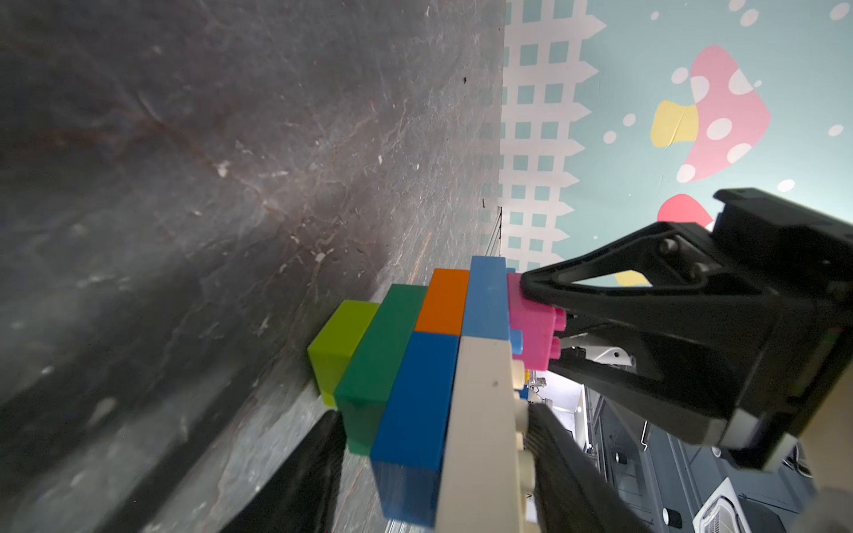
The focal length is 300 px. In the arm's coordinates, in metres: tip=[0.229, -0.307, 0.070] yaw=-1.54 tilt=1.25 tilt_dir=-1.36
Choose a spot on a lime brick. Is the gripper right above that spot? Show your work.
Lime brick: at (339, 341)
Going straight down, the gripper lands at: (376, 412)
Offset right in the image ≈ 0.016 m (as if seen from straight overhead; perspective puts the point's pixel left of the landing spot)
Offset up in the image ≈ 0.012 m
Image right, in the arm's axes = (cos(yaw), sin(yaw)) = (cos(-1.54), sin(-1.54)) = (0.031, -1.000)
Image up, in the arm's axes = (-sin(yaw), cos(yaw)) = (1.000, 0.031)
Move = offset right × image right + offset up × image up = 0.016 × (0.031, -1.000) + 0.012 × (1.000, 0.031) = (0.012, -0.016) m
Target = tip + move = (0.229, -0.307) + (0.012, -0.016) = (0.241, -0.323) m
Distance to move = √(0.012² + (-0.016)²) = 0.02000 m
Lined up (within 0.02 m)? 0.02000 ≥ 0.02, so no
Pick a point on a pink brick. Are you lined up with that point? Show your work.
Pink brick: at (532, 328)
Going straight down, the gripper lands at: (376, 412)
Offset right in the image ≈ 0.064 m
Offset up in the image ≈ 0.005 m
Image right, in the arm's axes = (cos(yaw), sin(yaw)) = (cos(-1.54), sin(-1.54)) = (0.031, -1.000)
Image up, in the arm's axes = (-sin(yaw), cos(yaw)) = (1.000, 0.031)
Move = offset right × image right + offset up × image up = 0.064 × (0.031, -1.000) + 0.005 × (1.000, 0.031) = (0.007, -0.064) m
Target = tip + move = (0.229, -0.307) + (0.007, -0.064) = (0.236, -0.371) m
Distance to move = √(0.007² + (-0.064)²) = 0.064 m
Lined up (within 0.02 m)? 0.064 ≥ 0.02, so no
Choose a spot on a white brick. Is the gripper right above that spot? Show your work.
White brick: at (480, 415)
Going straight down, the gripper lands at: (376, 412)
Offset right in the image ≈ -0.001 m
Offset up in the image ≈ 0.010 m
Image right, in the arm's axes = (cos(yaw), sin(yaw)) = (cos(-1.54), sin(-1.54)) = (0.031, -1.000)
Image up, in the arm's axes = (-sin(yaw), cos(yaw)) = (1.000, 0.031)
Move = offset right × image right + offset up × image up = -0.001 × (0.031, -1.000) + 0.010 × (1.000, 0.031) = (0.010, 0.001) m
Target = tip + move = (0.229, -0.307) + (0.010, 0.001) = (0.239, -0.306) m
Distance to move = √(0.010² + 0.001²) = 0.010 m
Lined up (within 0.02 m)? 0.010 < 0.02, so yes
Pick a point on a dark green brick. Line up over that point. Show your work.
Dark green brick: at (379, 350)
Going straight down, the gripper lands at: (376, 412)
Offset right in the image ≈ 0.016 m
Offset up in the image ≈ 0.012 m
Image right, in the arm's axes = (cos(yaw), sin(yaw)) = (cos(-1.54), sin(-1.54)) = (0.031, -1.000)
Image up, in the arm's axes = (-sin(yaw), cos(yaw)) = (1.000, 0.031)
Move = offset right × image right + offset up × image up = 0.016 × (0.031, -1.000) + 0.012 × (1.000, 0.031) = (0.012, -0.016) m
Target = tip + move = (0.229, -0.307) + (0.012, -0.016) = (0.241, -0.323) m
Distance to move = √(0.012² + (-0.016)²) = 0.02000 m
Already lined up (within 0.02 m)? 0.02000 ≥ 0.02, so no
